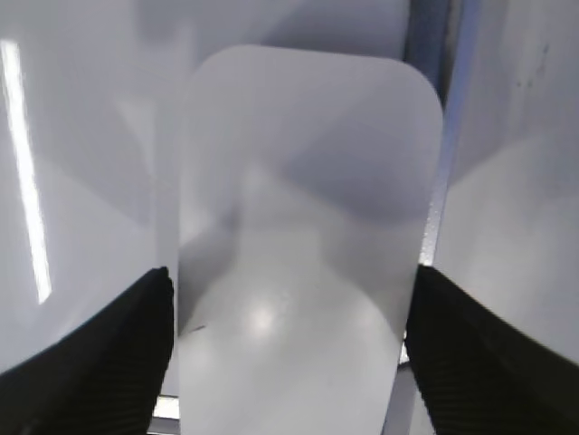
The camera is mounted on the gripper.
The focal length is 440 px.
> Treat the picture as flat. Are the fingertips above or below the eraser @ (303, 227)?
below
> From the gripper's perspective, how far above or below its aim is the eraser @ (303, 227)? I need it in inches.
1.0 up
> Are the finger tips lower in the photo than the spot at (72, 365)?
no
